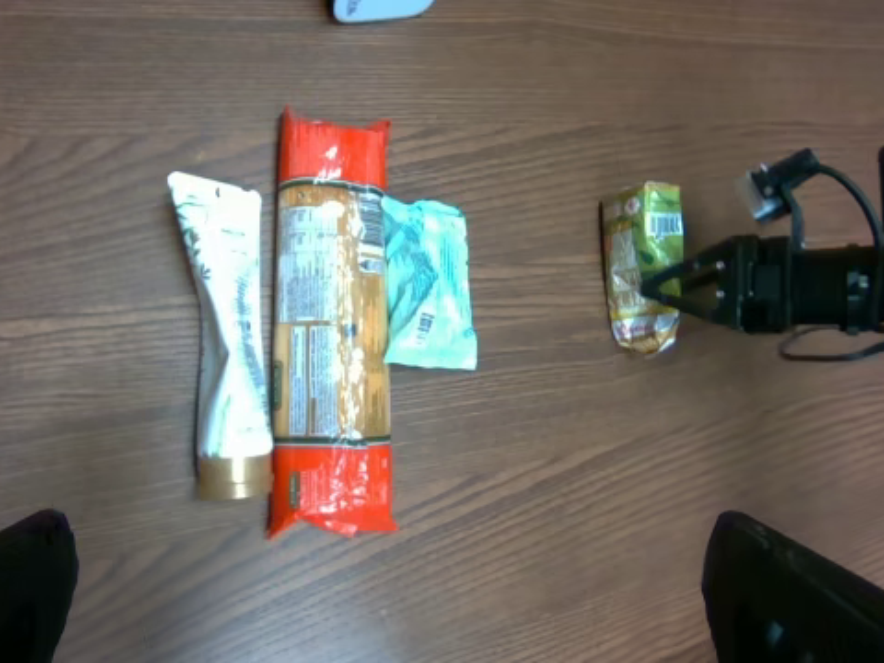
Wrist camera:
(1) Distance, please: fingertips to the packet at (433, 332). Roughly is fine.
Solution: Roughly 35 centimetres.
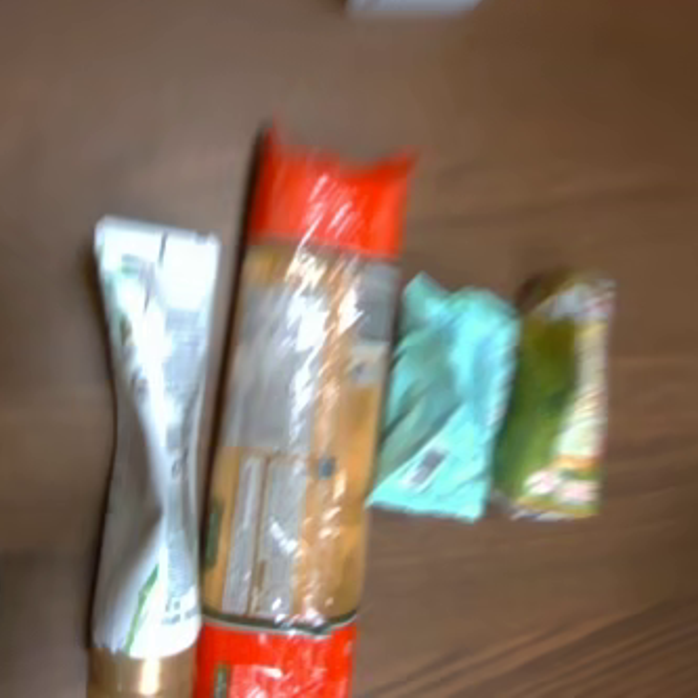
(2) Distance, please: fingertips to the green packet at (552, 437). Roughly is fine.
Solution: Roughly 30 centimetres.
